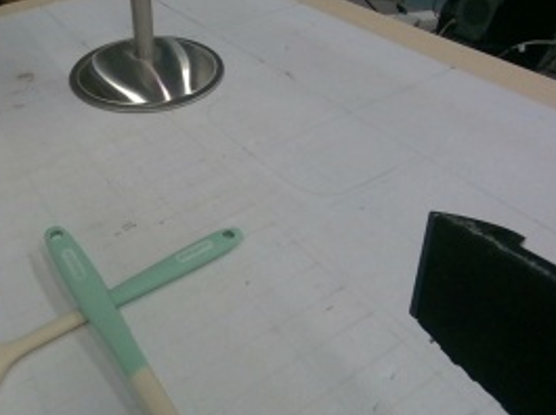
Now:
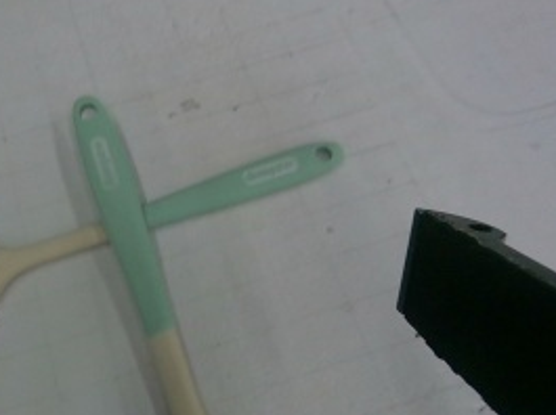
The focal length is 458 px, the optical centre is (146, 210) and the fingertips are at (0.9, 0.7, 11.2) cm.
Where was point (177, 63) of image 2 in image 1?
[115, 203]
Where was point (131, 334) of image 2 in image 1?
[115, 386]
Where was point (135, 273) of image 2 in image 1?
[110, 334]
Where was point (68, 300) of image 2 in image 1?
[58, 373]
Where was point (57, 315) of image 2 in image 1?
[51, 386]
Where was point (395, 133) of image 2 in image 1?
[273, 216]
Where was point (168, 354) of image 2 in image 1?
[148, 386]
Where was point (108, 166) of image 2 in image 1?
[77, 265]
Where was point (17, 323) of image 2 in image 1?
[16, 402]
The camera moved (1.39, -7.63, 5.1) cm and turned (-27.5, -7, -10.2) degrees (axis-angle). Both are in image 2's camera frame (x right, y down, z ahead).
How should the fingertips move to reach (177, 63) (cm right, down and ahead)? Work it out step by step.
Match in image 1: (115, 203)
Lens distortion: small
Without the rotation = (115, 203) rotated by (27.5, 7, 10.2) degrees = (195, -37)
Disparity in y = -37 - 63 = -100 px
Pixels from centre = -37 - 210 = -247 px
Depth = (focal length × move down - pixels from centre × move ahead) / disparity = (458 × (-7.63) - (-247) × 5.1) / (-100) = (-3494.54 - (-1259.7)) / (-100) = -2234.84 / (-100) = 22.3 cm
Right of the camera = (x - centre x) × depth / focal length = (177 - 146) × 22.3 / 458 = 1.5 cm
Down from the camera = (y - centre y) × depth / focal length = (63 - 210) × 22.3 / 458 = -7.2 cm
From the fingertips = (right, down, depth) - fingertips = (1.5, -7.2, 22.3) - (0.9, 0.7, 11.2) = (0.6, -7.9, 11.1) cm
Between the fingers? no
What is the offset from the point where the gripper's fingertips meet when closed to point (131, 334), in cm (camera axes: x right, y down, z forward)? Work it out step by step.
Match in image 1: (115, 386)
Lens distortion: small
Without the rotation = (115, 386) rotated by (27.5, 7, 10.2) degrees = (162, 156)
Disparity in y = 156 - 334 = -178 px
Pixels from centre = 156 - 210 = -54 px
Depth = (focal length × move down - pixels from centre × move ahead) / disparity = (458 × (-7.63) - (-54) × 5.1) / (-178) = (-3494.54 - (-275.4)) / (-178) = -3219.14 / (-178) = 18.1 cm
Right of the camera = (x - centre x) × depth / focal length = (131 - 146) × 18.1 / 458 = -0.6 cm
Down from the camera = (y - centre y) × depth / focal length = (334 - 210) × 18.1 / 458 = 4.9 cm
From the fingertips = (right, down, depth) - fingertips = (-0.6, 4.9, 18.1) - (0.9, 0.7, 11.2) = (-1.5, 4.2, 6.9) cm
Between the fingers? no
